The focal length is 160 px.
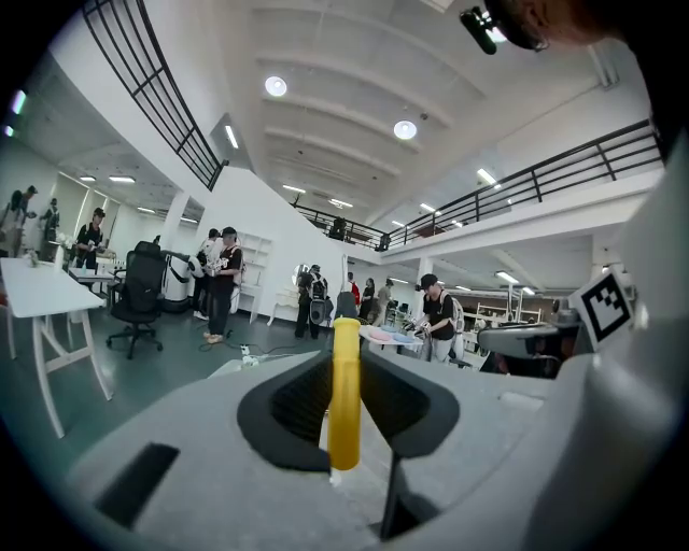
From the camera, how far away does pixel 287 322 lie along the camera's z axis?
3.86m

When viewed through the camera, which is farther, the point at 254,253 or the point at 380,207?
the point at 380,207

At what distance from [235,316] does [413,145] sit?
24.163 ft

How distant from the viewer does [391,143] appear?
4.80 meters

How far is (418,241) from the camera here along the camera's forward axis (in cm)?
423.4

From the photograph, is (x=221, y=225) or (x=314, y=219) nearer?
(x=221, y=225)

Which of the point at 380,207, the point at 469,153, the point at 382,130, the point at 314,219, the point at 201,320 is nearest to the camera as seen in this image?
the point at 201,320

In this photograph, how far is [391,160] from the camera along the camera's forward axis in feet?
18.29

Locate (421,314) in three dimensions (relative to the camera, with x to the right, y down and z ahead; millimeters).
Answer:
(1921, 1100, 3782)

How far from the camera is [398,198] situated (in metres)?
6.13

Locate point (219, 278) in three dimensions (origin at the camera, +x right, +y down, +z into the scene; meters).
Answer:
(-1.824, 0.104, 2.016)

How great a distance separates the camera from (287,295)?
364.6 cm

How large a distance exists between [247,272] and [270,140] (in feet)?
18.29

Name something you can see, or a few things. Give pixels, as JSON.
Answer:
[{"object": "yellow handle", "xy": [345, 397]}]

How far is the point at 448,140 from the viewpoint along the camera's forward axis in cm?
348.6

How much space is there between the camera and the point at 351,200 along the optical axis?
863.2 cm

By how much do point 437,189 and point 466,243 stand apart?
4.36m

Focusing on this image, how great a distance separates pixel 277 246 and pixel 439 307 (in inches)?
140.57
